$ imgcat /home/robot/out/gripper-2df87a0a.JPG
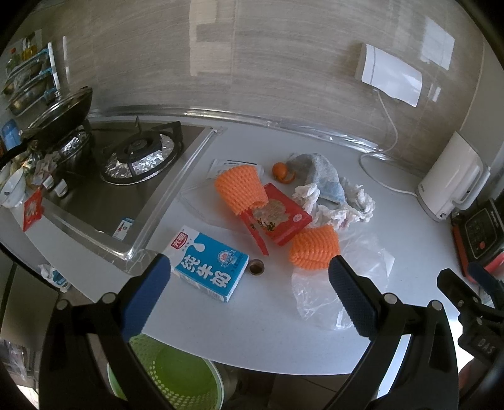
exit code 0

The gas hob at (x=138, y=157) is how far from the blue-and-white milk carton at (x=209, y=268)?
302 mm.
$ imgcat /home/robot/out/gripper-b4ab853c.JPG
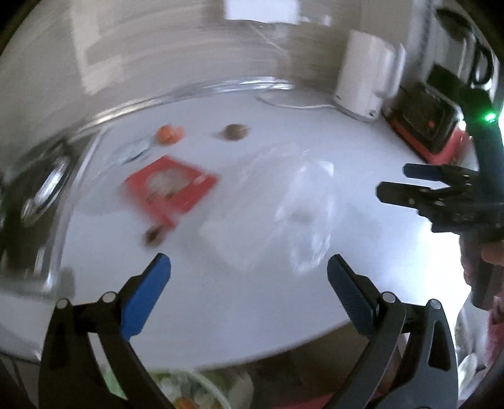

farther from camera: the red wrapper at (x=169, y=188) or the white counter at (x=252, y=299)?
The red wrapper.
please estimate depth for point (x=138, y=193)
231 mm.
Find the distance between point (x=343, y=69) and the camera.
376 mm.
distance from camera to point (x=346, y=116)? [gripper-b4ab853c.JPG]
431 mm.
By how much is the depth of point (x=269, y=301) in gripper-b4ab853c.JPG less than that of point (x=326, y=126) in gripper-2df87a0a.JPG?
344 mm.
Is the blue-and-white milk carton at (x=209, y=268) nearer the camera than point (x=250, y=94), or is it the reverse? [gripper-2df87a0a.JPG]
The blue-and-white milk carton at (x=209, y=268).
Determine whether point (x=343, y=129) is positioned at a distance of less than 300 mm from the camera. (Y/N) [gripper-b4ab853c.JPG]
N.
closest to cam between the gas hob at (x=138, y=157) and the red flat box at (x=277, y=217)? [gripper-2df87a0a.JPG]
The red flat box.
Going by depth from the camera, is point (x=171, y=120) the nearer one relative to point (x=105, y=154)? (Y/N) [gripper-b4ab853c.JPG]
N.
